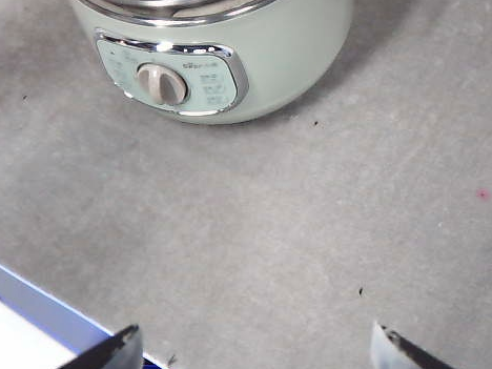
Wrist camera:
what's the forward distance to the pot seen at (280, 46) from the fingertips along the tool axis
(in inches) 10.8
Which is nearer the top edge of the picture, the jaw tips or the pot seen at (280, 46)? the pot seen at (280, 46)
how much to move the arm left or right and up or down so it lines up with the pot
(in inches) 0.4 right; 3.3 up
